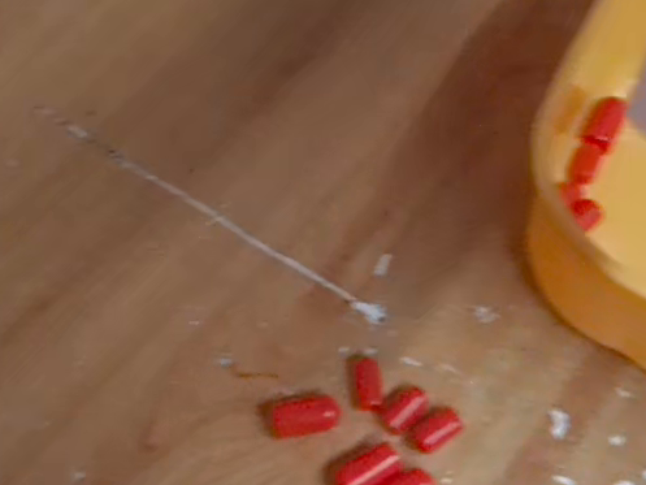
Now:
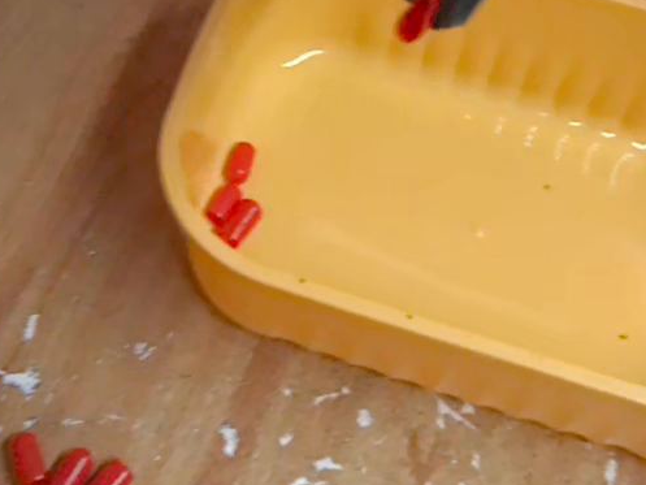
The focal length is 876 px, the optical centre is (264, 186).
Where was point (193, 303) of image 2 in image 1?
[530, 289]
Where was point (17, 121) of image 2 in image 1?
[393, 73]
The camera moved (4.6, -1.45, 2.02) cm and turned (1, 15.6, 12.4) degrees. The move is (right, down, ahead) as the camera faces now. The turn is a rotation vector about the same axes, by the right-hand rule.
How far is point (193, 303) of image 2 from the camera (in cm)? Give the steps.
In image 1: (530, 289)
Lens distortion: small, but non-square pixels can throw off triangulation
Depth ~ 33.8 cm
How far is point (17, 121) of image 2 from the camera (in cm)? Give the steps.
In image 1: (393, 73)
Lens distortion: small, but non-square pixels can throw off triangulation
Depth ~ 37.6 cm
